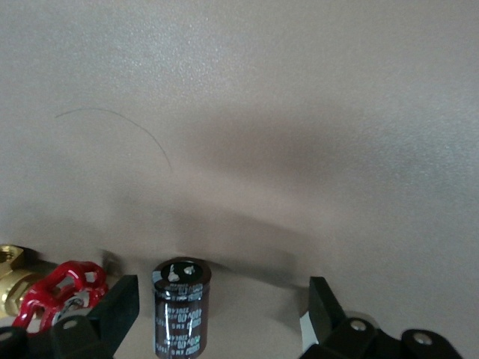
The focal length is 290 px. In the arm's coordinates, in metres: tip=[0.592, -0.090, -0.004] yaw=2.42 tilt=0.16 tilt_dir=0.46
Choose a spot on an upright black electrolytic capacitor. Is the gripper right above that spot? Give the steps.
Upright black electrolytic capacitor: at (181, 310)
Spot straight below the gripper: (224, 289)
Gap right in the picture ≈ -0.017 m
Gap up in the picture ≈ 0.006 m (measured parallel to the ground, though from here the point appears below the landing spot)
Picture right, in the arm's axes = (cos(yaw), sin(yaw)) = (cos(2.42), sin(2.42)) = (-0.751, 0.661)
Picture up, in the arm's axes = (-sin(yaw), cos(yaw)) = (-0.661, -0.751)
Move = gap right · picture right + gap up · picture up = -0.017 · (-0.751, 0.661) + 0.006 · (-0.661, -0.751) = (0.009, -0.016) m
Goal = tip + move = (0.592, -0.090) + (0.009, -0.016) = (0.601, -0.106) m
Distance to move = √(0.009² + (-0.016)²) = 0.018 m
Lined up (within 0.02 m)? 0.018 < 0.02, so yes
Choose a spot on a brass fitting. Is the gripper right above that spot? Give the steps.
Brass fitting: at (63, 288)
Spot straight below the gripper: (224, 289)
Gap right in the picture ≈ -0.072 m
Gap up in the picture ≈ 0.020 m
Picture right, in the arm's axes = (cos(yaw), sin(yaw)) = (cos(2.42), sin(2.42)) = (-0.751, 0.661)
Picture up, in the arm's axes = (-sin(yaw), cos(yaw)) = (-0.661, -0.751)
Move = gap right · picture right + gap up · picture up = -0.072 · (-0.751, 0.661) + 0.020 · (-0.661, -0.751) = (0.041, -0.063) m
Goal = tip + move = (0.592, -0.090) + (0.041, -0.063) = (0.633, -0.153) m
Distance to move = √(0.041² + (-0.063)²) = 0.075 m
Lined up (within 0.02 m)? 0.075 ≥ 0.02, so no
